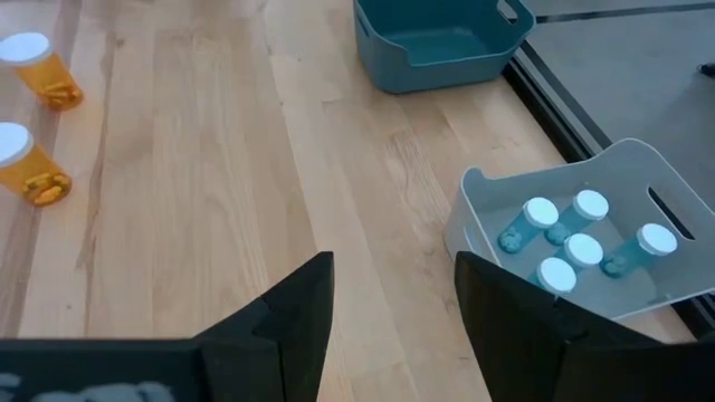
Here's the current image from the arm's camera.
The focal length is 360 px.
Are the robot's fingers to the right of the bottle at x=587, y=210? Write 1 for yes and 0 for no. 0
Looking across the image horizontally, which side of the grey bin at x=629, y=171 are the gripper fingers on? left
